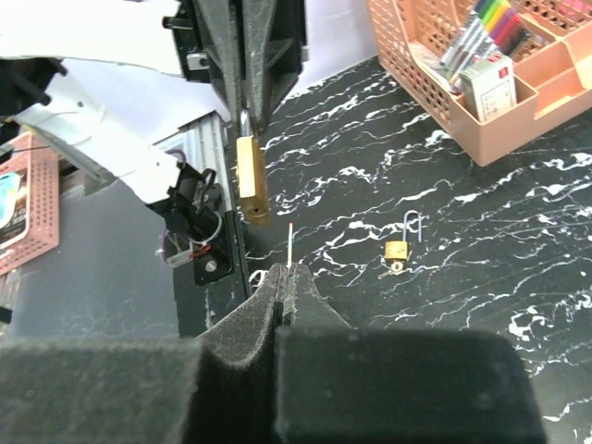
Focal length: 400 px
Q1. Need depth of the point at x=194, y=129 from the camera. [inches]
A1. 34.8 inches.

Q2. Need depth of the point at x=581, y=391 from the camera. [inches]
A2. 15.6 inches.

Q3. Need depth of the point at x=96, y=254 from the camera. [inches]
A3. 31.4 inches.

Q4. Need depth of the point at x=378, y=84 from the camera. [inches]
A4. 29.2 inches.

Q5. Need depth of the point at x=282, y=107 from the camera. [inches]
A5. 31.9 inches.

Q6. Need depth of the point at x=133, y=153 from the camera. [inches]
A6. 21.0 inches.

